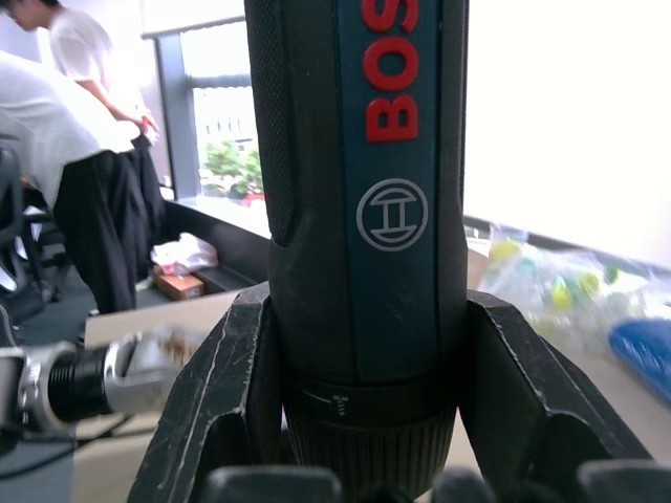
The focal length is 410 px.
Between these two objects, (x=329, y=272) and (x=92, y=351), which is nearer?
(x=329, y=272)

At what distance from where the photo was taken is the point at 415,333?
70mm

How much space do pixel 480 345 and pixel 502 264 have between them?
640 millimetres

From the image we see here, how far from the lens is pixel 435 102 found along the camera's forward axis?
61mm

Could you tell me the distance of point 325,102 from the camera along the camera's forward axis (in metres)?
0.059

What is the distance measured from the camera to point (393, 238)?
64mm

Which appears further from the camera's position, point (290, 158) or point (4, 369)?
point (4, 369)

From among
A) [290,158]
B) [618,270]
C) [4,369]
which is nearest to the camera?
[290,158]

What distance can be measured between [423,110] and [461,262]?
0.027 meters

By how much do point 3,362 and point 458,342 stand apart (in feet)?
1.150

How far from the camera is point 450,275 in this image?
0.070m

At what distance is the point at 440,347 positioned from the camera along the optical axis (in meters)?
0.074

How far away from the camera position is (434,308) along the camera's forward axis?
0.070 meters

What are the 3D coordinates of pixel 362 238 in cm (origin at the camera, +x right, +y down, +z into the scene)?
(0.4, -0.2, 6.3)

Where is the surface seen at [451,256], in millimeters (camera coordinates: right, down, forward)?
(19, 1, 69)

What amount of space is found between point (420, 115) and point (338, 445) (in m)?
0.061

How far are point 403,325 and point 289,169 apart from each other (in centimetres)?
3.2

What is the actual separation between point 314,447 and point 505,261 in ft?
2.150

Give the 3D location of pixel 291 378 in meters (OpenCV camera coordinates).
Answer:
(-0.008, 0.025, 0.078)

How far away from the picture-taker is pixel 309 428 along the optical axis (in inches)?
3.16

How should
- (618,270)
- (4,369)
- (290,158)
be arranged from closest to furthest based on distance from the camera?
(290,158) < (4,369) < (618,270)

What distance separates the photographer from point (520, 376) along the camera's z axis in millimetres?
61

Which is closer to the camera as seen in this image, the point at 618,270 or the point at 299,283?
the point at 299,283
